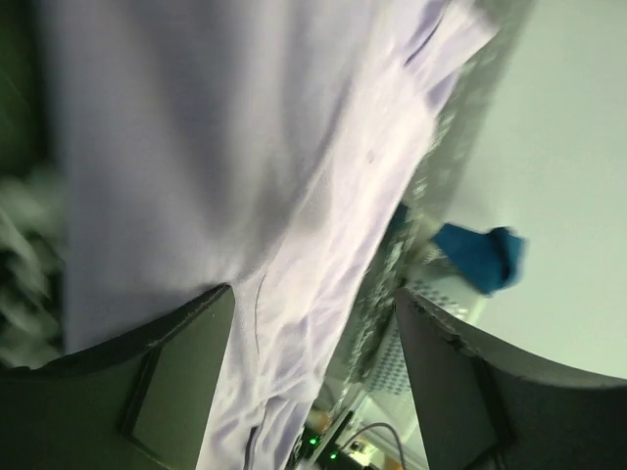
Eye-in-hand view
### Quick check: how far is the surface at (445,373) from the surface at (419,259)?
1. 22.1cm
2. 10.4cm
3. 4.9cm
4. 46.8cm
4

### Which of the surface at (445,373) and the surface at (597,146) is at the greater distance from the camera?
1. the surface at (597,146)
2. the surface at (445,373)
1

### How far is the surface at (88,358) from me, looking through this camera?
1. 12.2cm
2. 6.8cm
2

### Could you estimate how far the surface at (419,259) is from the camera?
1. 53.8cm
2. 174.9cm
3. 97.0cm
1

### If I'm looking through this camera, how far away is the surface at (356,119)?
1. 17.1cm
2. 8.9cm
1

